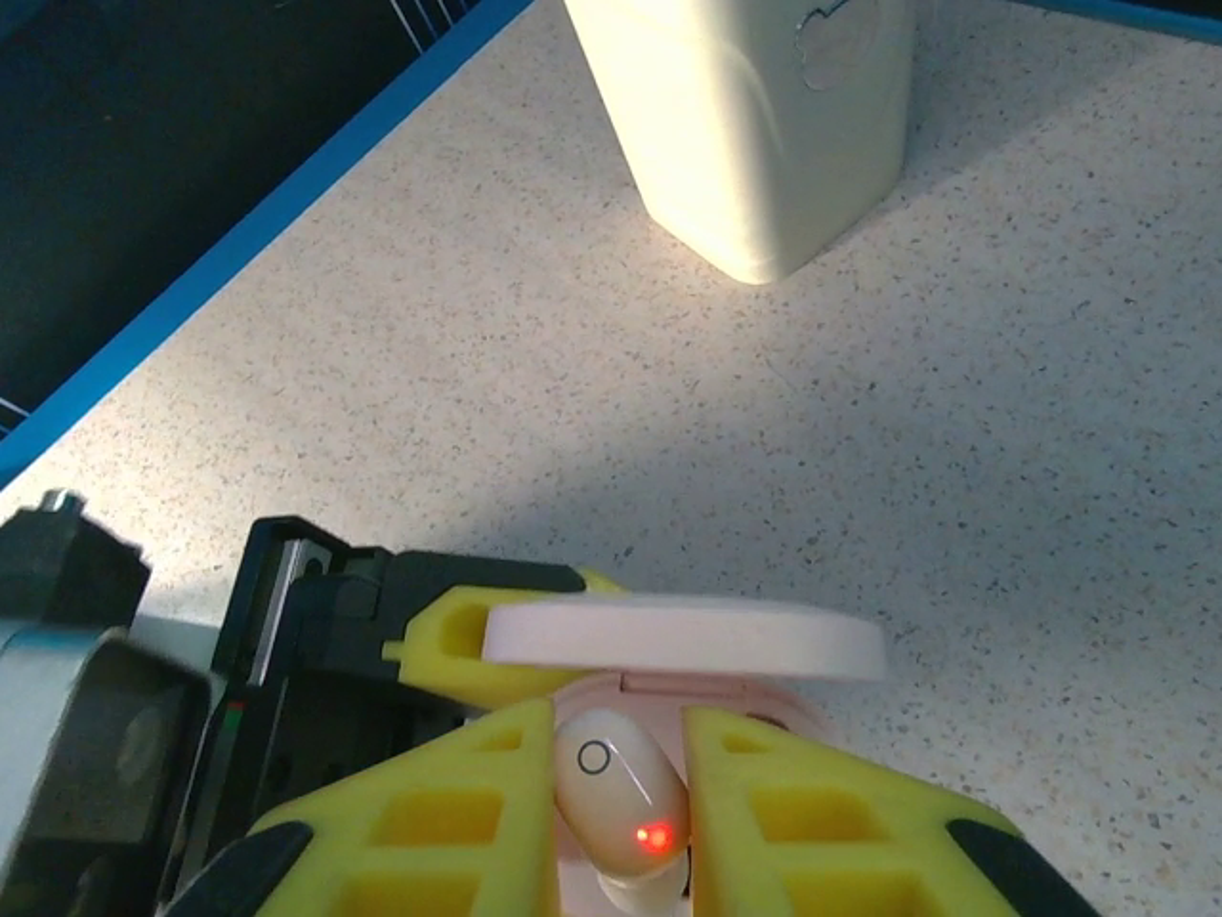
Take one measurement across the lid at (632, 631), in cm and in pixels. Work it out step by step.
Physical size ~ 5.4 cm
Edges: (488, 625), (883, 643)
Size in the image = sqrt((883 - 488)**2 + (643 - 625)**2) = 395 px
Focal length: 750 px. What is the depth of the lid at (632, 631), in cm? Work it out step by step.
Depth = focal length * physical size / size in the image = 750 * 5.4 / 395 = 10.3 cm
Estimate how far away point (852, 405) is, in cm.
35.9
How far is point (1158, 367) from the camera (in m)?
0.324
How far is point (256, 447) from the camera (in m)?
0.464
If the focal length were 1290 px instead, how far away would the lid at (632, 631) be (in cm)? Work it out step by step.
Depth = focal length * physical size / size in the image = 1290 * 5.4 / 395 = 17.6 cm
